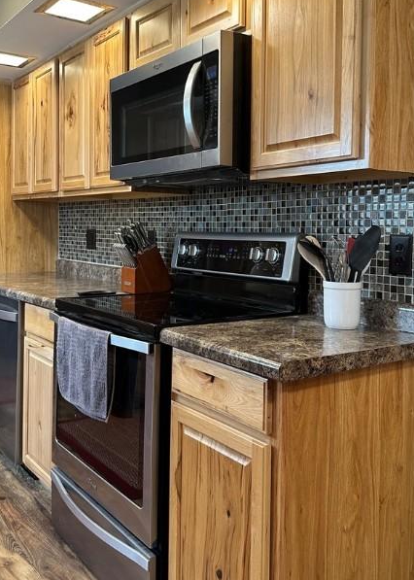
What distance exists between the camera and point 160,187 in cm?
248

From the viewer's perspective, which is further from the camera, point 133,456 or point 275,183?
point 275,183

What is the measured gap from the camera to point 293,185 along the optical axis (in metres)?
2.09

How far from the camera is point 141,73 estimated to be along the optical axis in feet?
7.21

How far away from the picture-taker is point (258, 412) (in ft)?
4.32

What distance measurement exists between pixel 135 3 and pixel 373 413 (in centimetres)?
181

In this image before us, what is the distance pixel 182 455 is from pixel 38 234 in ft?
8.57

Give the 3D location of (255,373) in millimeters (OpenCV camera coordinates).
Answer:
(105, 183, 1315)

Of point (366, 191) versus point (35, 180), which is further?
point (35, 180)

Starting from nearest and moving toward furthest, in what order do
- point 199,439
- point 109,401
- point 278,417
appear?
point 278,417
point 199,439
point 109,401

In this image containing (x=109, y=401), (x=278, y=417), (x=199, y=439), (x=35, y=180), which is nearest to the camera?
(x=278, y=417)

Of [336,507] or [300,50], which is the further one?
[300,50]

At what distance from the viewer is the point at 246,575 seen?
138 cm

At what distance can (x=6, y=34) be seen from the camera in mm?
2840

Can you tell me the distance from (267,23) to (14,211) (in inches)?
96.5

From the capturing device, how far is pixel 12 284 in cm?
302

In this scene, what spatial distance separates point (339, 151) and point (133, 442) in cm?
99

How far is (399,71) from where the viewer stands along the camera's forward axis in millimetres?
1533

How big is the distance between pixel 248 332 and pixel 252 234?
2.22 feet

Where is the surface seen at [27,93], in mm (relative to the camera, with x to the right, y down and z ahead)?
(-1028, -1124, 3459)

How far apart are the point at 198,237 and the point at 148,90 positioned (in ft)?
1.98

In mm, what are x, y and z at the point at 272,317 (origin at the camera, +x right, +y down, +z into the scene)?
(203, 85, 1865)

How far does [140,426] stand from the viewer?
66.9 inches
